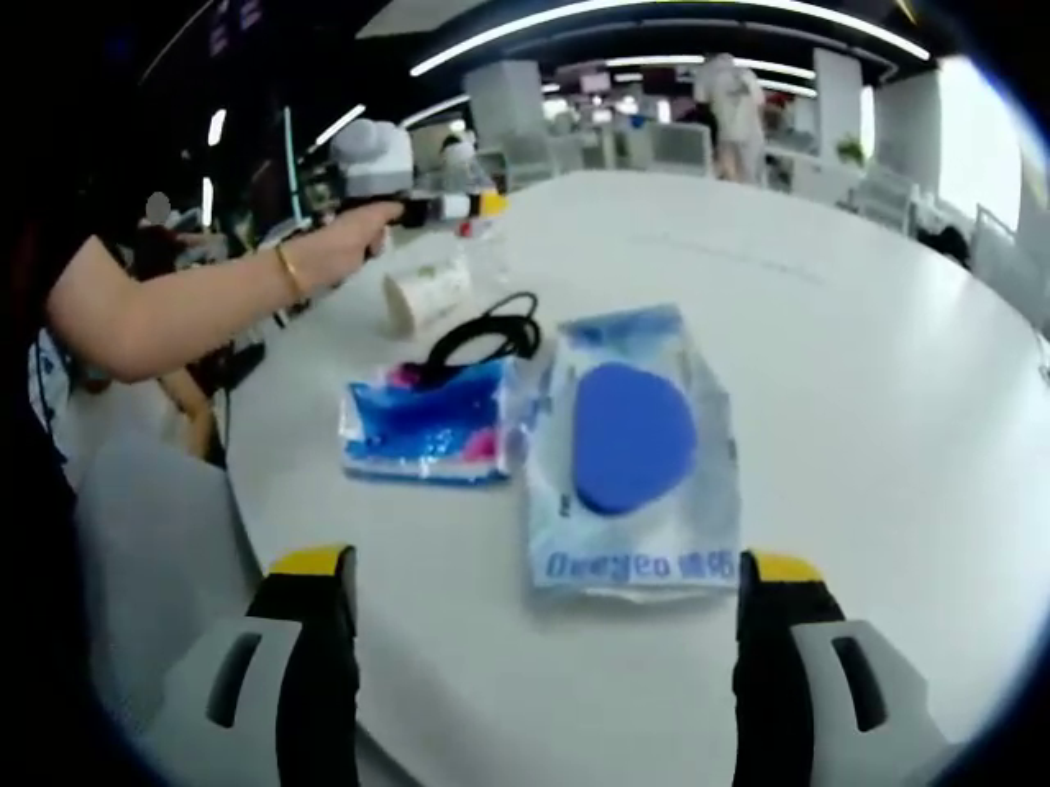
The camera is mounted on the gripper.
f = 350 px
From this photo, how wide is the blue disc? Round it. Spell it out.

seven centimetres

closest to cam between the tipped paper cup and the blue disc?

the blue disc

